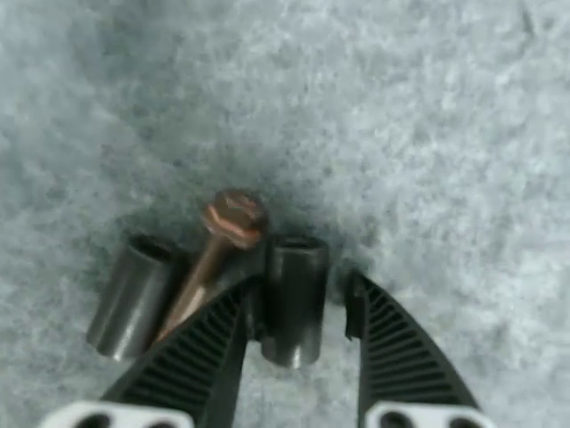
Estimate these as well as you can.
The picture puts point (511,283) at a depth of 0.108 meters.
The z-distance from the camera to point (146,283) is 0.108 meters.
Measured in 3D, the distance from point (84,221) to point (232,244) is 0.047 meters.
The camera is separated from point (97,79) by 0.112 meters.
In the real scene, point (97,79) and point (542,332) are separated by 0.140 meters, point to point.
The picture puts point (112,211) at a depth of 0.118 meters.
